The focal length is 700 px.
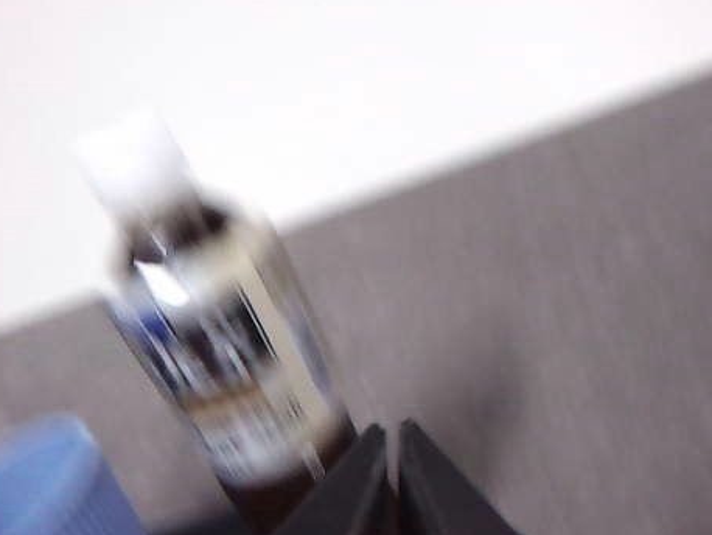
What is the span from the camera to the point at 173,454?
458 mm

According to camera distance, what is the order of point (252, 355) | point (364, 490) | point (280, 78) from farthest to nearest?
point (280, 78), point (252, 355), point (364, 490)

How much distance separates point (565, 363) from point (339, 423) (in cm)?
17.5

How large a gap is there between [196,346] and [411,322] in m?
0.273

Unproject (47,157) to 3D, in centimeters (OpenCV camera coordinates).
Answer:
(-30.1, -10.7, 70.6)

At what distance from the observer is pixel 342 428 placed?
25.7 cm

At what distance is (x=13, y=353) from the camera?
737 mm

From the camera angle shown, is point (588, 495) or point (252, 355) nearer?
point (252, 355)

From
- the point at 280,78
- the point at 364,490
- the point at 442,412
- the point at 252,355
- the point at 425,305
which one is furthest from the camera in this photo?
the point at 280,78

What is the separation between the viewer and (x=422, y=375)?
424 millimetres

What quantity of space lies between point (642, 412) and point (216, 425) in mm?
205

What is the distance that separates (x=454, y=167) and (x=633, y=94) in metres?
0.181

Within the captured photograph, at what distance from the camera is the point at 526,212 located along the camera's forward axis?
559 mm

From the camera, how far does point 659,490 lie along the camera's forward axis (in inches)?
11.36

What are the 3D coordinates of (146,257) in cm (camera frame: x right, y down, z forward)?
(-6.5, -0.3, 22.4)

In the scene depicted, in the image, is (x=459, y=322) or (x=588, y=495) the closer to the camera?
(x=588, y=495)

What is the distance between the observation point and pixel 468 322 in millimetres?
454

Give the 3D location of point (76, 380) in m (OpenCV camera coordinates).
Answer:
(-0.241, 0.098, 0.619)

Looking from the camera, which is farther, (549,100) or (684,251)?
(549,100)

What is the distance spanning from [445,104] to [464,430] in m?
0.389

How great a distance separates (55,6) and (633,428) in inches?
23.25

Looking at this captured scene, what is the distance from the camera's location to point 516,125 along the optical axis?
2.226 feet

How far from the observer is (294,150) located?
69.5cm
